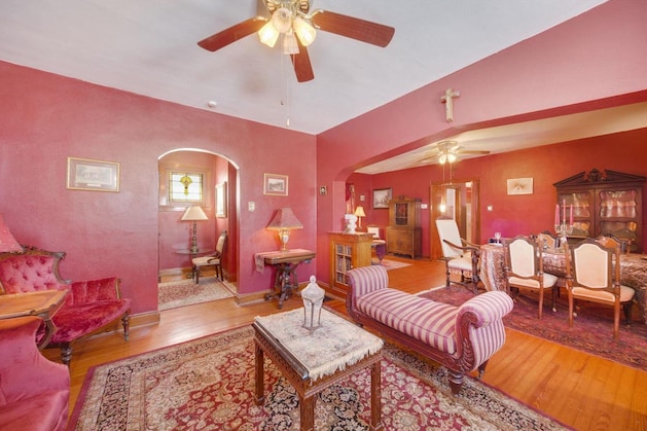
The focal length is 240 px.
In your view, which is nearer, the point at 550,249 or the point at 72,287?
the point at 72,287

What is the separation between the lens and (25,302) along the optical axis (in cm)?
168

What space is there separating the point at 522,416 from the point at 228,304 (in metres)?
3.34

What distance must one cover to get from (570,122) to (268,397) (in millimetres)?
5246

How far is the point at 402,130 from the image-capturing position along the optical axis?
9.80 feet

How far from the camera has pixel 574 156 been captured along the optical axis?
4.69 metres

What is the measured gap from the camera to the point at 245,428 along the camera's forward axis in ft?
4.98

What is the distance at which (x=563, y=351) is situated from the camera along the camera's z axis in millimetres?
2357

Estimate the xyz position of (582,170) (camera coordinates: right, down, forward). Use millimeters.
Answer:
(4840, -846, 4605)

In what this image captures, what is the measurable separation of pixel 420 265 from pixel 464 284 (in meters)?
1.68

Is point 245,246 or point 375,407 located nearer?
point 375,407

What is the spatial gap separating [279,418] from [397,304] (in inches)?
52.2

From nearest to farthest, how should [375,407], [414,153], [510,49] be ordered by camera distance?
1. [375,407]
2. [510,49]
3. [414,153]

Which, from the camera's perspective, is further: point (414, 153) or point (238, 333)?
point (414, 153)

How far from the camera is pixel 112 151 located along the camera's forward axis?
2.78 m

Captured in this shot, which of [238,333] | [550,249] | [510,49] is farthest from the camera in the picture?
[550,249]

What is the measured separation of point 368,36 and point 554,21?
5.06 feet

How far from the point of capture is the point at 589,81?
70.1 inches

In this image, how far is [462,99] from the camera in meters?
2.42

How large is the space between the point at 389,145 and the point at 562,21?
5.60ft

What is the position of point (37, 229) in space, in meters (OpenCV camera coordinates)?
(-2.88, 0.14, 2.44)

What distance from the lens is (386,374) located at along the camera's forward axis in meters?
2.04

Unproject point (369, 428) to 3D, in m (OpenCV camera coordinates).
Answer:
(0.29, 1.32, 1.51)
